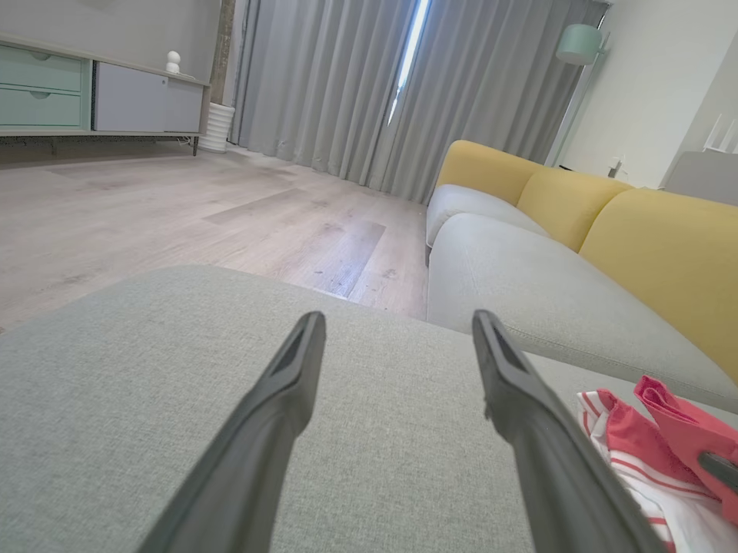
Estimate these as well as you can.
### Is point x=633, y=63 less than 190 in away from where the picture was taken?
Yes.

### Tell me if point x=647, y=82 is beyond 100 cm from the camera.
Yes.

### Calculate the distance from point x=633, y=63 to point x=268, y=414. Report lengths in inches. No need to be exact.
121

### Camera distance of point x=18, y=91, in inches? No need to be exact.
59

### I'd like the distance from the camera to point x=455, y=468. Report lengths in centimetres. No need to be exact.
24

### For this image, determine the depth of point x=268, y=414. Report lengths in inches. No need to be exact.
3

